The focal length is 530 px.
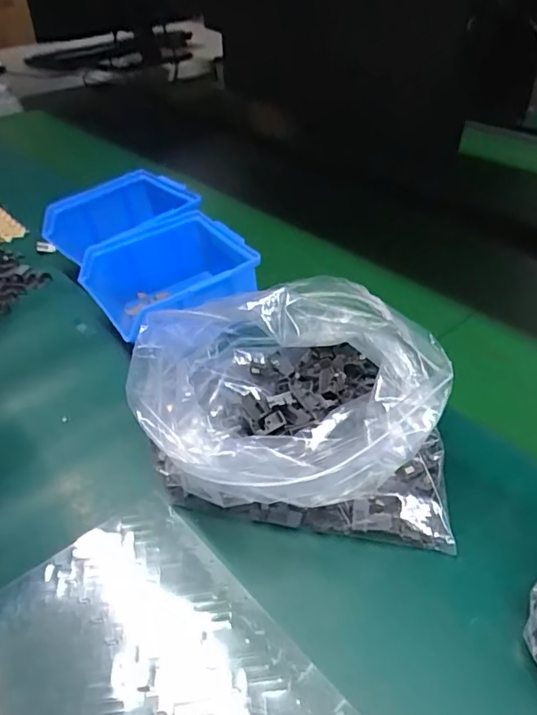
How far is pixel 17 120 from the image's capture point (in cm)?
109.4

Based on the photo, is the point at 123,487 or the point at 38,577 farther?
the point at 123,487

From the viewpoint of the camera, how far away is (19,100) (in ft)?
3.98

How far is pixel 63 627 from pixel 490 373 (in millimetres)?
394

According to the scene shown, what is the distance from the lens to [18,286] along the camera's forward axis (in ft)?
1.94

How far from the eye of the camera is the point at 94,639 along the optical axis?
0.29 m

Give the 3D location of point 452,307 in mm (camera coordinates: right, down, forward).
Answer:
(183, -48, 528)

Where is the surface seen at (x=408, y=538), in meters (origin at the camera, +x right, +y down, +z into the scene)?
(0.086, 0.110, 0.311)

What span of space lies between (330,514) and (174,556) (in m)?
0.10

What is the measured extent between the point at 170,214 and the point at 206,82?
103.4 cm

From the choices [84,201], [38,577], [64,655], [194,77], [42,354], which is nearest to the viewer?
[64,655]

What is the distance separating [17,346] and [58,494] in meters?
0.18

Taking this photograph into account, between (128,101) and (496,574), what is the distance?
1.28 m

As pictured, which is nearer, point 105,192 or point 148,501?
point 148,501

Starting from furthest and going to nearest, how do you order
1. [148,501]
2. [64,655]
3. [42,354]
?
[42,354]
[148,501]
[64,655]

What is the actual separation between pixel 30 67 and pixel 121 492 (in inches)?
48.43

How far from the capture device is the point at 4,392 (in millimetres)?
460

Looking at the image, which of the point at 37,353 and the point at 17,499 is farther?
the point at 37,353

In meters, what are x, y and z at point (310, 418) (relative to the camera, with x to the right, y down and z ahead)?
(0.029, 0.042, 0.350)

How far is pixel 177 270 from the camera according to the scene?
55.0 cm

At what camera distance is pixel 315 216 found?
119.7cm

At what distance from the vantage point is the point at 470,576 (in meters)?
0.29

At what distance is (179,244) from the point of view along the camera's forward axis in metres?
0.54
